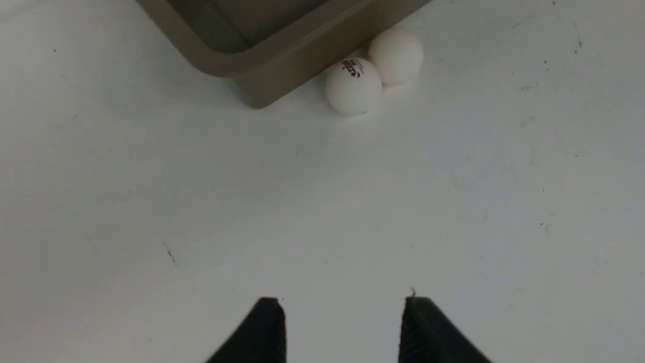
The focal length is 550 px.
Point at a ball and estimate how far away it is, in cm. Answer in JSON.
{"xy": [394, 46], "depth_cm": 39.0}
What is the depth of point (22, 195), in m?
0.385
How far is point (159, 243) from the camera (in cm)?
36.7
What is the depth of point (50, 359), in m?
0.335
